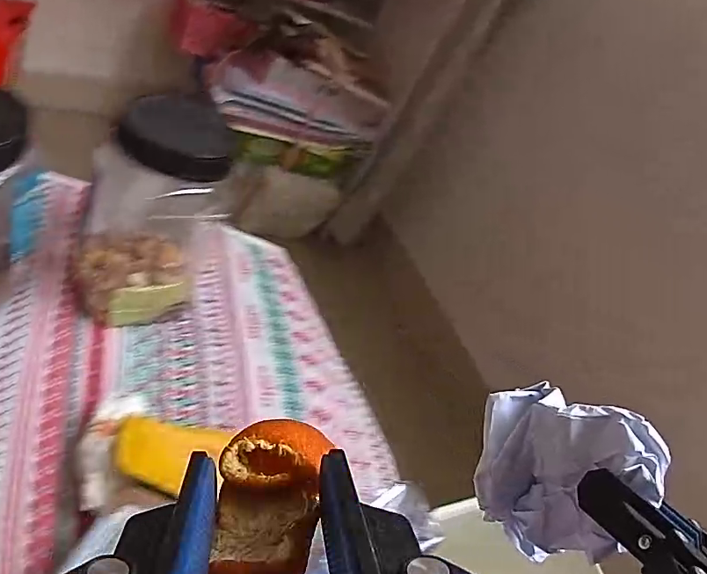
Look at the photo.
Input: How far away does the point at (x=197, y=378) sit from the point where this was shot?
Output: around 41 cm
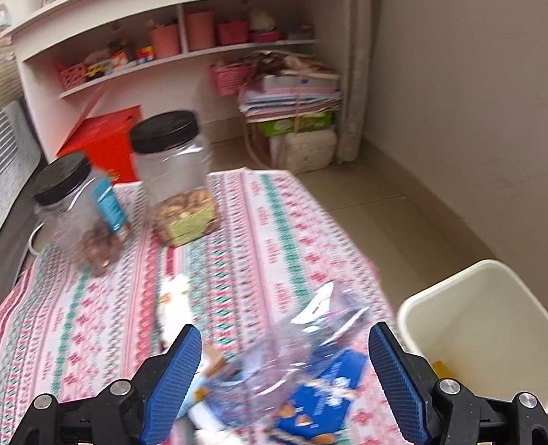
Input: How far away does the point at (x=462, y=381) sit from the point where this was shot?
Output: around 41 cm
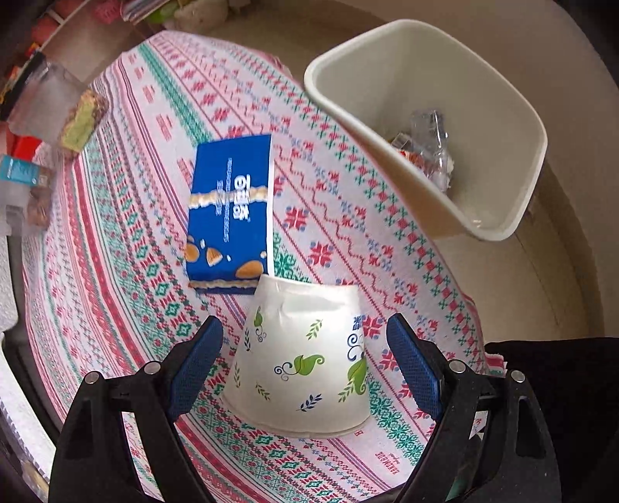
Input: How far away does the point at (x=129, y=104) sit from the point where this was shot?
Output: around 17 cm
